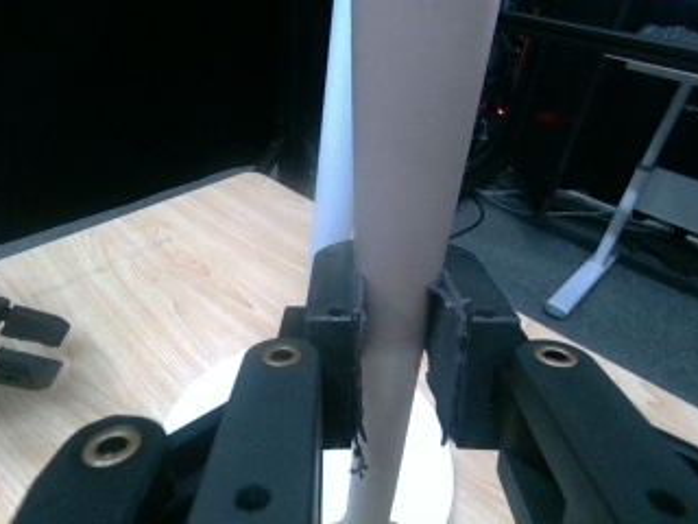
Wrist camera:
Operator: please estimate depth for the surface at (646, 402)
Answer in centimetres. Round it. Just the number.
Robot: 42
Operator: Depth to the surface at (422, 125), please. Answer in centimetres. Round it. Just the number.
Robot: 7
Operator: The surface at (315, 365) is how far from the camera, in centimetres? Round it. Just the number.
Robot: 7
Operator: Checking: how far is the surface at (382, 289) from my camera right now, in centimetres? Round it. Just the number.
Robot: 9
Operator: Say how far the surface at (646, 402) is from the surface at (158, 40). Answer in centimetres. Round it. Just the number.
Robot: 156
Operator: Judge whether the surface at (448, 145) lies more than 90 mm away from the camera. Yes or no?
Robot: no
